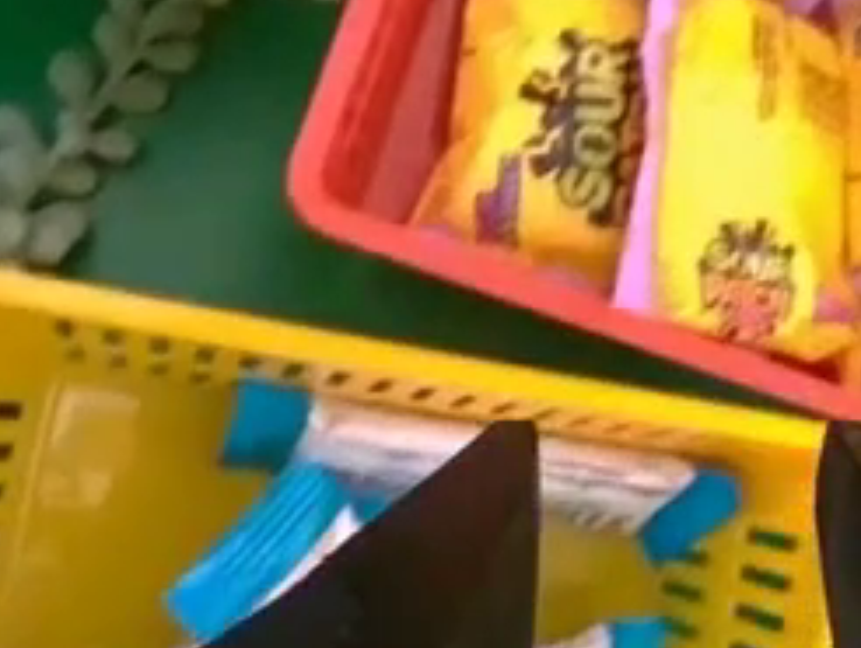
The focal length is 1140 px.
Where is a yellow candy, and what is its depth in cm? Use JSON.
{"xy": [526, 194], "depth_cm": 21.8}
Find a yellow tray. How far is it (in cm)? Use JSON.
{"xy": [47, 495], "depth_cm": 20.6}
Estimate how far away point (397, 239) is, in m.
0.17
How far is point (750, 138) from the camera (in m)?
0.23
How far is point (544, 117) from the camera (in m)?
0.22
